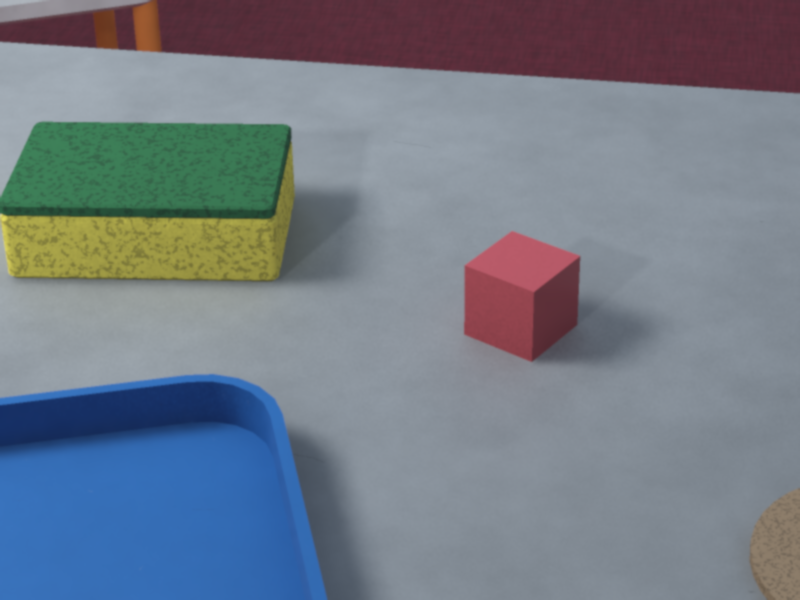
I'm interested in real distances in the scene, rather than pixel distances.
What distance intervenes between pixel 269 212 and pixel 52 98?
0.706ft

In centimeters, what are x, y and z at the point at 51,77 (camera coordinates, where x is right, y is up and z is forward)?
(-17.7, 11.3, 94.2)

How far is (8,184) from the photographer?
774mm

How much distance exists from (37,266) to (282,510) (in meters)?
0.19

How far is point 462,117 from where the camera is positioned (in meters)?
0.90

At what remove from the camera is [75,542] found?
2.073 feet

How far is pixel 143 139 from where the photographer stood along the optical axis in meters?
0.81

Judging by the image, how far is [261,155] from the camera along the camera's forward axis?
792 millimetres

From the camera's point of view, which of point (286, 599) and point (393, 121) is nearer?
point (286, 599)

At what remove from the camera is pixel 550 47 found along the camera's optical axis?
9.732 feet

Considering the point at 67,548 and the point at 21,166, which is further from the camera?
the point at 21,166

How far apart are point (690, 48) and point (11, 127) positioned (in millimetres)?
2183

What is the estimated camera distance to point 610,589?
0.61 metres

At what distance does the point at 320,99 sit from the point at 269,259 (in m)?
0.17

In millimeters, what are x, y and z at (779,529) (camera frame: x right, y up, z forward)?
(129, -78, 630)

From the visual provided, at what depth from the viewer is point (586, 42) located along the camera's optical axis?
117.33 inches

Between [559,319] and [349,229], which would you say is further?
[349,229]
